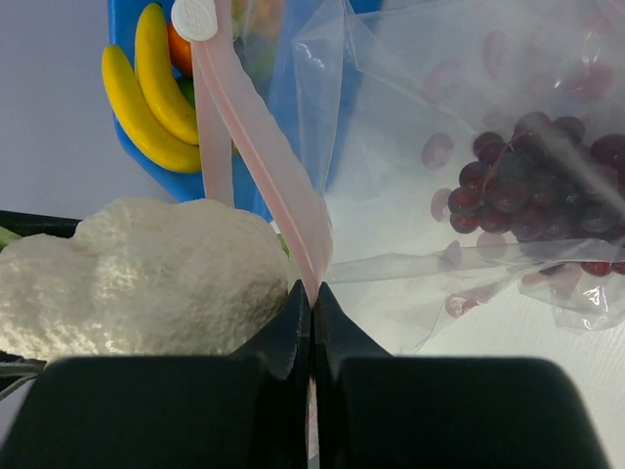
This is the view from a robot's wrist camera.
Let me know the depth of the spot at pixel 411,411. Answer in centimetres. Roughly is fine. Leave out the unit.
3
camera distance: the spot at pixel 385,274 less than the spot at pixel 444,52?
No
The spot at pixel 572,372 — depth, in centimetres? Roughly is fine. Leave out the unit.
29
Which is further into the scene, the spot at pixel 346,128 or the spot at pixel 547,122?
spot at pixel 346,128
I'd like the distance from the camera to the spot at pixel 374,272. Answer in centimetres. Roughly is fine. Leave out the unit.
39
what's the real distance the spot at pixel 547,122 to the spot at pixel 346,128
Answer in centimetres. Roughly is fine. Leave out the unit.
17
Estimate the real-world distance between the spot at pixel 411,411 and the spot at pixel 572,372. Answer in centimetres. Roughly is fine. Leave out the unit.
34
